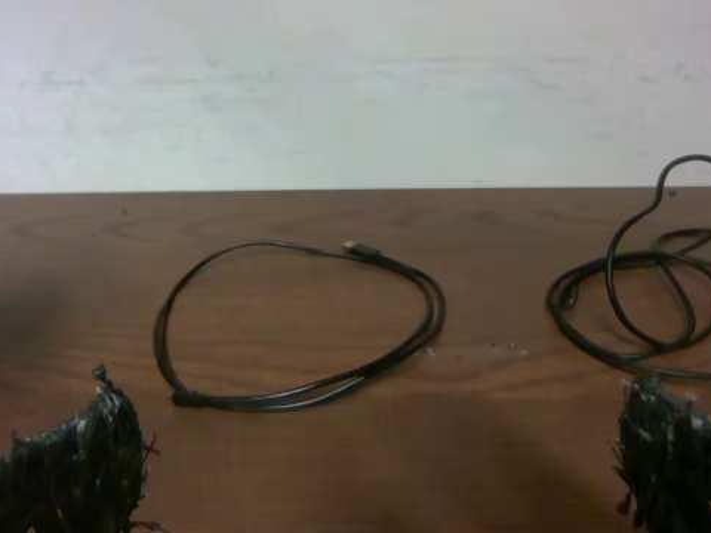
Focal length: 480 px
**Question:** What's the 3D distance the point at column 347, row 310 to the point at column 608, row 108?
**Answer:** 0.40 meters

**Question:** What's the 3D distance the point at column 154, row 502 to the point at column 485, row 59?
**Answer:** 0.51 meters

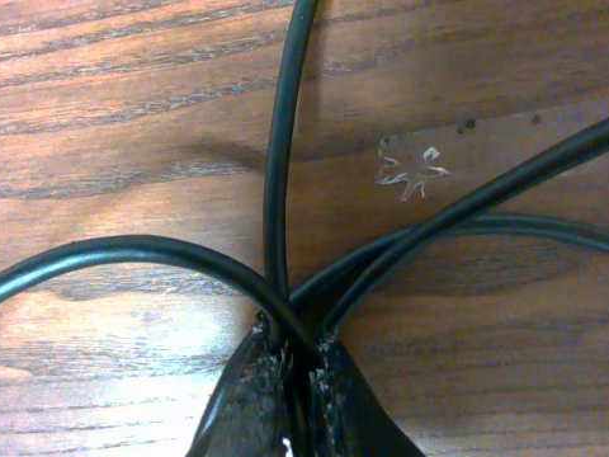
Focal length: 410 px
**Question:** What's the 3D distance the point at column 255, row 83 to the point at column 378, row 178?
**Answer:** 0.04 meters

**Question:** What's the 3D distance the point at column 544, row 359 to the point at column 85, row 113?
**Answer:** 0.12 meters

